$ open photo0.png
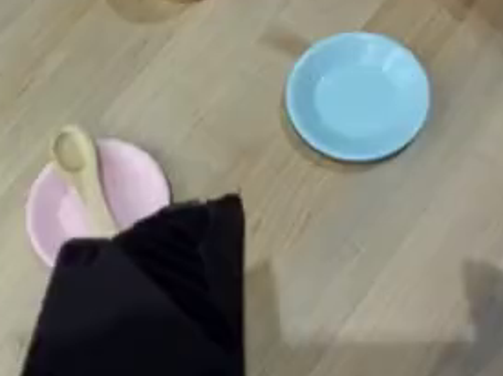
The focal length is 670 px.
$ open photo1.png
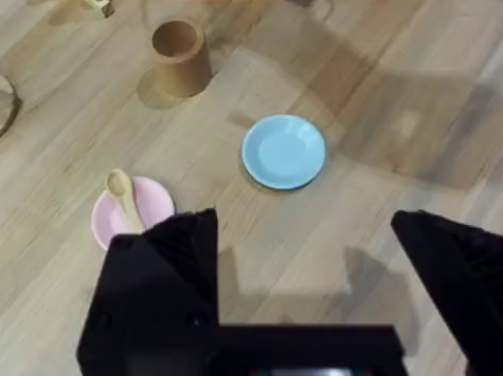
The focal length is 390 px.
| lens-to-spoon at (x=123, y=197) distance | 355 millimeters |
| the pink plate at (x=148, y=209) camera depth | 362 millimeters |
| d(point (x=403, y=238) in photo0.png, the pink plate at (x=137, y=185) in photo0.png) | 147 millimeters |
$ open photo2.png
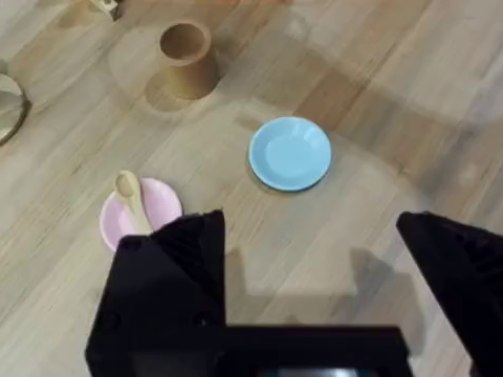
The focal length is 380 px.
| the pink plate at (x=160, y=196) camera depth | 366 millimeters |
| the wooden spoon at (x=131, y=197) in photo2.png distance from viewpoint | 358 millimeters |
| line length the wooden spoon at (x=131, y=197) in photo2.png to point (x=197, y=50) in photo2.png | 167 millimeters |
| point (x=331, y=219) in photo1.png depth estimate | 363 millimeters |
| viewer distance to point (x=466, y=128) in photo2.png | 392 millimeters |
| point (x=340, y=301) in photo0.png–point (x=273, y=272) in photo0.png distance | 38 millimeters |
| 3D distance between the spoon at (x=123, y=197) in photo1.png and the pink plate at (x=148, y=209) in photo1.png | 26 millimeters |
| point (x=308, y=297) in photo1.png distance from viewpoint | 339 millimeters |
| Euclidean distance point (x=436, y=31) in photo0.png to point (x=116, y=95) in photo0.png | 193 millimeters |
